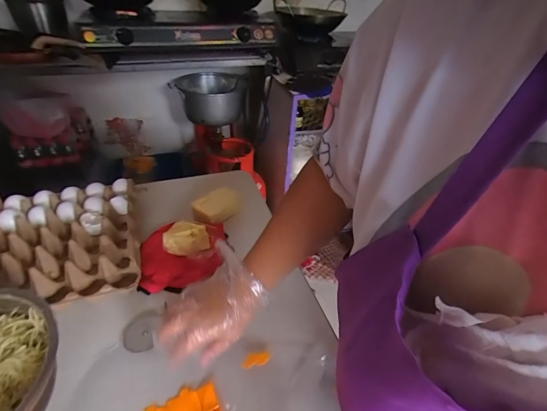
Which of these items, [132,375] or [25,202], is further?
[25,202]

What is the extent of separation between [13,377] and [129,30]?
107.2cm

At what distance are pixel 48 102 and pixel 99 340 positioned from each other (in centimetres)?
107.2

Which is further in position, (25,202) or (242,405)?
(25,202)

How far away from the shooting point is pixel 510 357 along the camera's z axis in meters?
0.149

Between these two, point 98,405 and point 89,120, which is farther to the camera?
point 89,120

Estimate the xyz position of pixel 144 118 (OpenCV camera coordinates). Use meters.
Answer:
(-0.668, -0.447, 1.628)

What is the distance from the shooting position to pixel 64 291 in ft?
1.663

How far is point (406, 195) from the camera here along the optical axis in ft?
0.744

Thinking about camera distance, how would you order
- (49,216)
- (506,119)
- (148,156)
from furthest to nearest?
(148,156) → (49,216) → (506,119)

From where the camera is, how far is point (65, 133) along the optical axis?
48.68 inches

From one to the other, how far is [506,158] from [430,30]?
3.88 inches

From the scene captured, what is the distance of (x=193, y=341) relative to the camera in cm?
37.4

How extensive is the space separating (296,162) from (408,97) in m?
1.136

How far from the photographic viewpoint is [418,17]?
8.07 inches

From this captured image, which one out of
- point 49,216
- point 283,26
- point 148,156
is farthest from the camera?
point 148,156

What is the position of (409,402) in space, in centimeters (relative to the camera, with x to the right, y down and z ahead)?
(6.6, 9.6, 15.4)

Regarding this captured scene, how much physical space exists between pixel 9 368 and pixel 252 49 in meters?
1.199

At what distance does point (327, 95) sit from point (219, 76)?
648 millimetres

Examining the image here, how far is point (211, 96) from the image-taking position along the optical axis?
1.324 meters

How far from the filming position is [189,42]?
114.7cm

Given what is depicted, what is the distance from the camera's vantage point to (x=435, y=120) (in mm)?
200

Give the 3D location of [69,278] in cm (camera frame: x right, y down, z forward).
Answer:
(-32.4, 11.6, 49.6)
